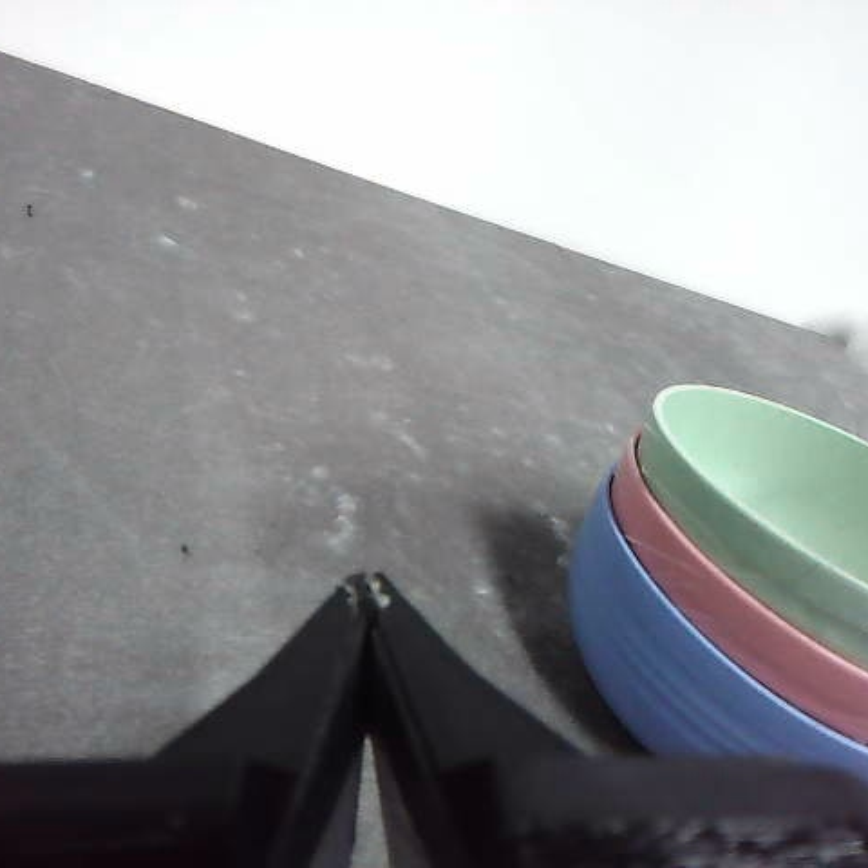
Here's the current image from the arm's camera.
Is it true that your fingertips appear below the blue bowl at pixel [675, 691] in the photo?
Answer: No
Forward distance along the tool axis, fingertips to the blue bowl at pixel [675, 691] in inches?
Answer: Approx. 4.0 inches
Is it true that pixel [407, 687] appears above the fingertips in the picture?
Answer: No
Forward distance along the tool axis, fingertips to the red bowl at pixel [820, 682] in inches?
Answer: Approx. 3.3 inches
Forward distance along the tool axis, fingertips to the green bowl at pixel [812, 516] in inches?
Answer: Approx. 8.1 inches
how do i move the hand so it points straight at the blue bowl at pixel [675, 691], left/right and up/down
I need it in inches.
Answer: 3.9 inches right, 3.8 inches down
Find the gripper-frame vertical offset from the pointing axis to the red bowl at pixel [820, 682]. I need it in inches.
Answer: 3.1 inches down
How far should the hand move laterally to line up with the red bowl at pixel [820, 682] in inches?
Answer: 5.1 inches right
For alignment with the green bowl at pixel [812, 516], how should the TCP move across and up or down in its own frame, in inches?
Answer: 7.6 inches right, 3.4 inches down
